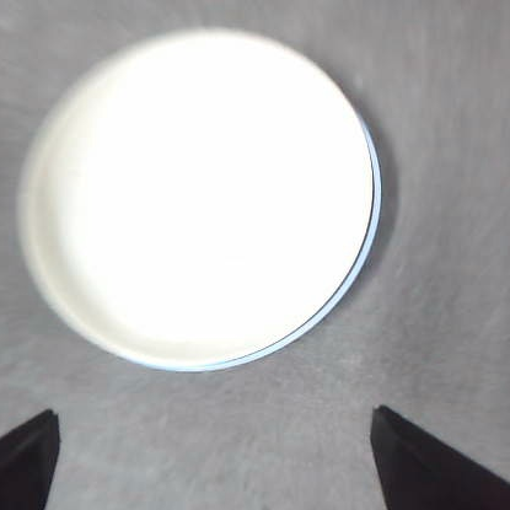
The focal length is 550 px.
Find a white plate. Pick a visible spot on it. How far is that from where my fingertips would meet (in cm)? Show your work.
Where the fingertips would meet: pixel (219, 426), depth ≈ 12.3 cm
White plate: pixel (200, 189), depth ≈ 35.1 cm
Forward = object depth − fingertip depth = 35.1 − 12.3 = 22.8 cm
Right of the fingertips ≈ -1.0 cm
Down from the fingertips ≈ -9.5 cm
Distance = √(forward² + right² + down²) = √(22.8² + (-1.0)² + (-9.5)²) = 24.7 cm
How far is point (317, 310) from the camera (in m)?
0.294
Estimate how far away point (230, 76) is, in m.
0.359
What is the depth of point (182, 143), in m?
0.362
